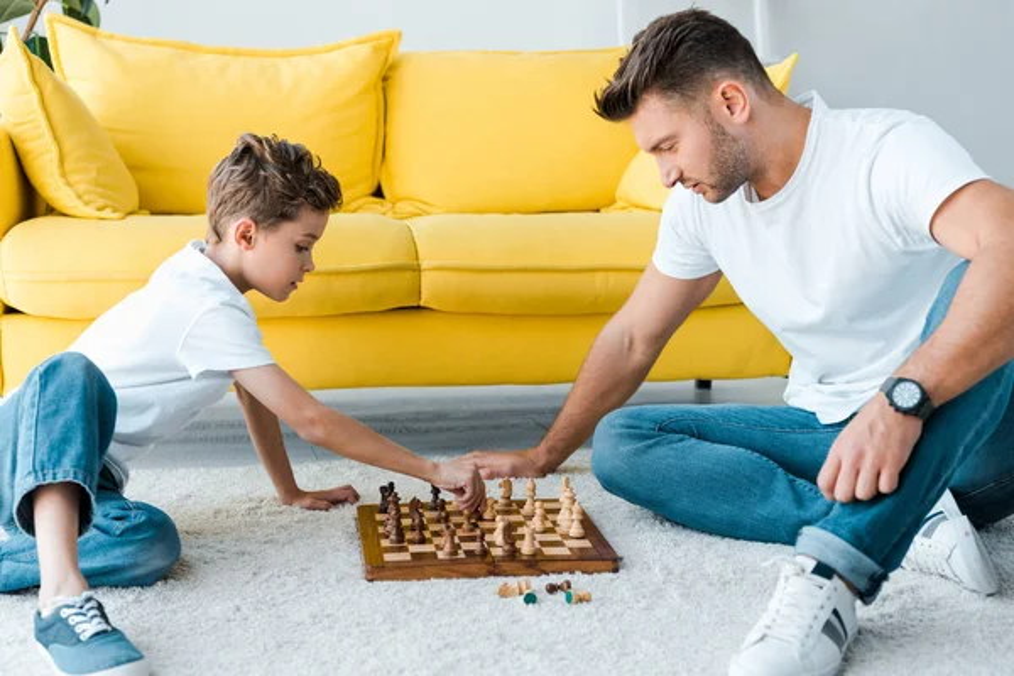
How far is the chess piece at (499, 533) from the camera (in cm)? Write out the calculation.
Endpoints: (502, 515), (498, 546)
True span: about 4.9 cm
Span in the image = sqrt((502 - 498)^2 + (546 - 515)^2) = 31 px
Focal length: about 1210 px
Distance = focal length * true span / span in the image = 1210 * 4.9 / 31 = 191.3 cm
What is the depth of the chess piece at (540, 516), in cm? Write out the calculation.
Endpoints: (535, 502), (546, 529)
True span: about 4.8 cm
Span in the image = sqrt((546 - 535)^2 + (529 - 502)^2) = 29 px
Distance = focal length * true span / span in the image = 1210 * 4.8 / 29 = 200.3 cm
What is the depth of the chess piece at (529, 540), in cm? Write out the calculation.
Endpoints: (528, 525), (528, 556)
True span: about 4.9 cm
Span in the image = 556 - 525 = 31 px
Distance = focal length * true span / span in the image = 1210 * 4.9 / 31 = 191.3 cm
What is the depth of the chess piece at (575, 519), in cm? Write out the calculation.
Endpoints: (576, 500), (576, 539)
True span: about 6.4 cm
Span in the image = 539 - 500 = 39 px
Distance = focal length * true span / span in the image = 1210 * 6.4 / 39 = 198.6 cm
